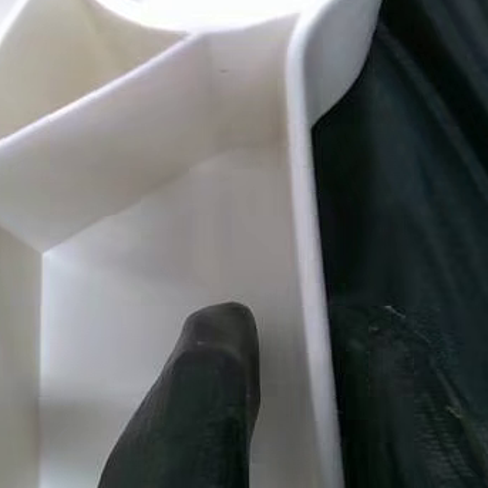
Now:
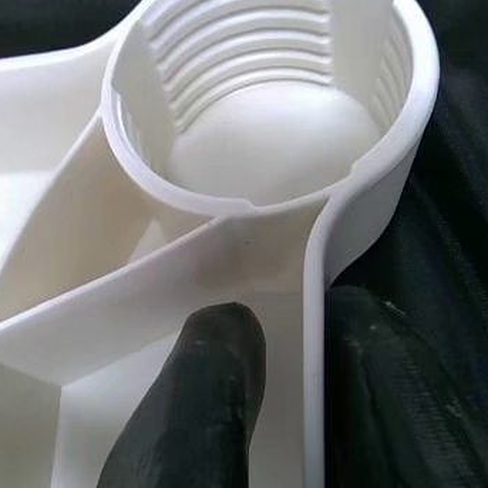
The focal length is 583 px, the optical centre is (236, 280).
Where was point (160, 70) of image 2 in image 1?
out of view
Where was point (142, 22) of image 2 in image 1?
out of view
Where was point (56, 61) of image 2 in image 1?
out of view
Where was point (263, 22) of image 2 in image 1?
out of view
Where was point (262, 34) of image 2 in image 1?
out of view
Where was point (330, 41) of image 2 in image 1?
out of view
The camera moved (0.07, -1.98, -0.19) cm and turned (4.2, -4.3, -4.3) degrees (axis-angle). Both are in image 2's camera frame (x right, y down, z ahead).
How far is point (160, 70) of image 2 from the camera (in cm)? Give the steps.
Match in image 1: out of view, so can't triangulate
Estimated depth ≈ 11.6 cm
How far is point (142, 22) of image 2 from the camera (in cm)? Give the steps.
Match in image 1: out of view, so can't triangulate
Estimated depth ≈ 10.7 cm
